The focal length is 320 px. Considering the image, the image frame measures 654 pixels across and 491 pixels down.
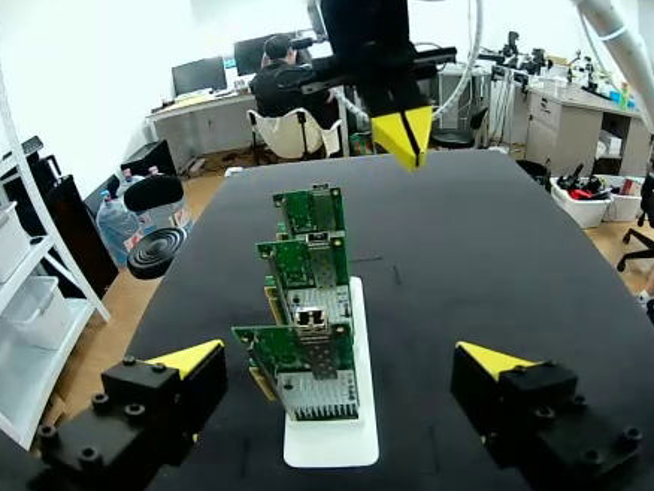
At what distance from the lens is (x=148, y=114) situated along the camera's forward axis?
2307 mm

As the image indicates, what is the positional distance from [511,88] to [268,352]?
8.809ft

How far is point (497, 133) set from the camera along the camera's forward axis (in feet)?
7.57

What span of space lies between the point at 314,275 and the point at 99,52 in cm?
270.5

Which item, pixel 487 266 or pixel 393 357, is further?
pixel 487 266

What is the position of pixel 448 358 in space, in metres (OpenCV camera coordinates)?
(0.122, 0.117, 0.288)

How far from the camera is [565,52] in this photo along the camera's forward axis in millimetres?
2016

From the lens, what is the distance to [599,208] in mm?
1367

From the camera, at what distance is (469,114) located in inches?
92.19

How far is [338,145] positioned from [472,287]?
1.77 m

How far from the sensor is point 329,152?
193.7cm

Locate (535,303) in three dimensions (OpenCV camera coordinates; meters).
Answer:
(0.253, 0.074, 0.318)

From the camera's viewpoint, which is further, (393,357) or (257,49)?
(257,49)

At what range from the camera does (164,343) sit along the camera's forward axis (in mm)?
339

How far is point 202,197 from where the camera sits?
2.39 metres

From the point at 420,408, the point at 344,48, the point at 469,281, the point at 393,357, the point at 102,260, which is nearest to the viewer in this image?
the point at 344,48

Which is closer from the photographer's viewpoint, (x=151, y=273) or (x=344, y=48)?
(x=344, y=48)

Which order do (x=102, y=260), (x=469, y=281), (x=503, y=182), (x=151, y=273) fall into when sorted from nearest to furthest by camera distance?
1. (x=469, y=281)
2. (x=503, y=182)
3. (x=151, y=273)
4. (x=102, y=260)

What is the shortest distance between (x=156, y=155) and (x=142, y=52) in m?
1.10

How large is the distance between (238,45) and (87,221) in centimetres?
197.2

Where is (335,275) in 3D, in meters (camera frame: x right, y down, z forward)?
(0.006, 0.023, 0.240)

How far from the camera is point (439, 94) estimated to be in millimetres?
2384

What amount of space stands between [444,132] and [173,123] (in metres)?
2.57
